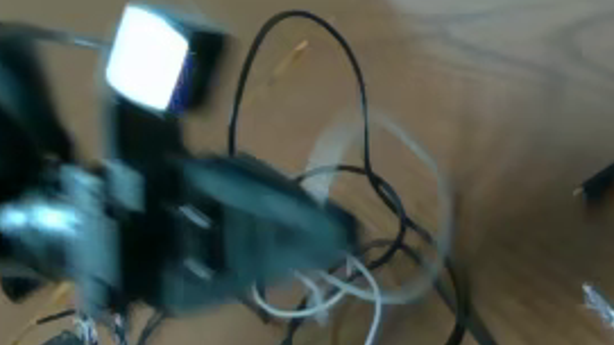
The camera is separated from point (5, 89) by 34 centimetres.
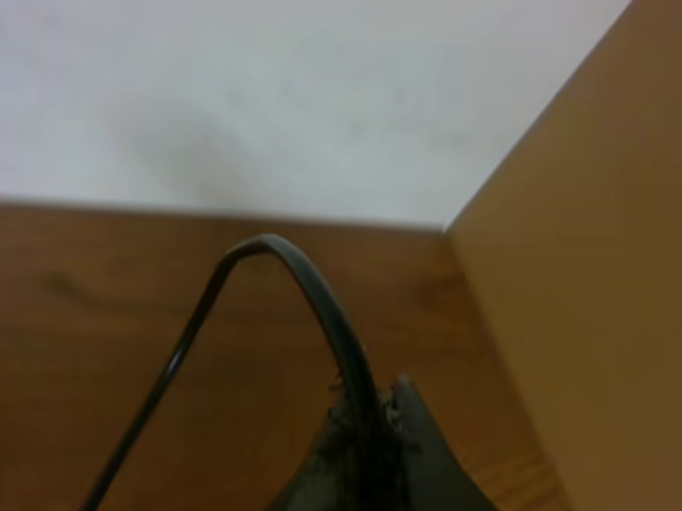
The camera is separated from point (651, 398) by 33 centimetres.
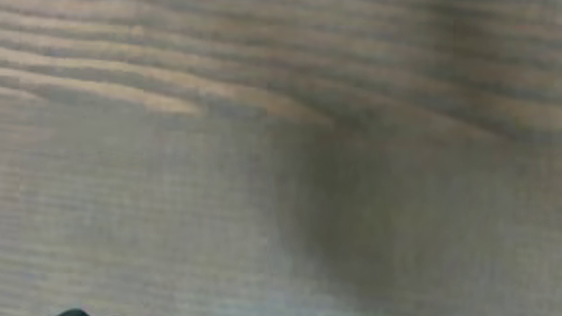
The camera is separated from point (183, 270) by 28 centimetres.
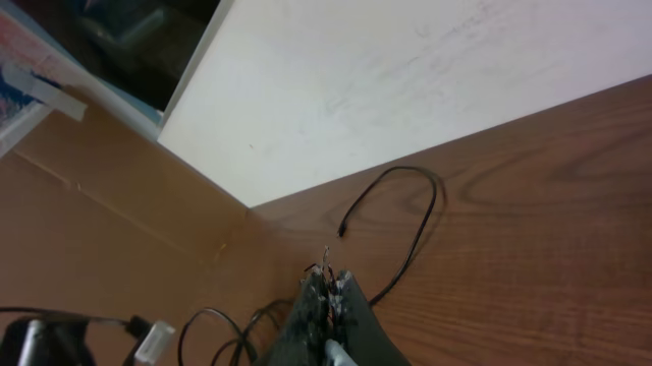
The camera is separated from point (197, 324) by 78 centimetres.
